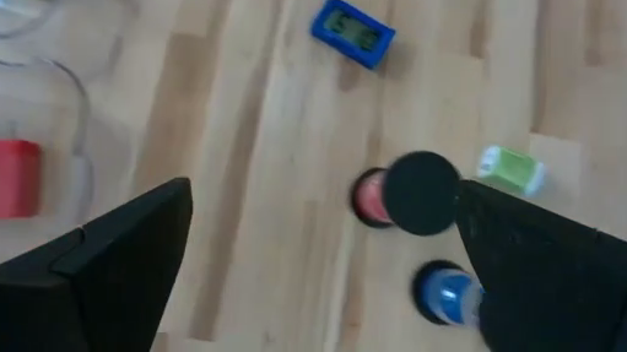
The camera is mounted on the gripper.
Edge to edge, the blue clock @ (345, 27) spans 3.6 cm.
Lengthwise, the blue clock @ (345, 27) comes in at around 6.2 cm.
